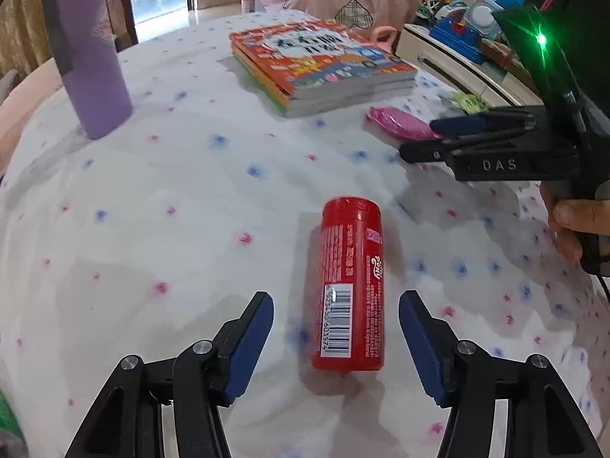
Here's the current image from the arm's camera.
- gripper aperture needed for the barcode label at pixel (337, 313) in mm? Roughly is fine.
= 13
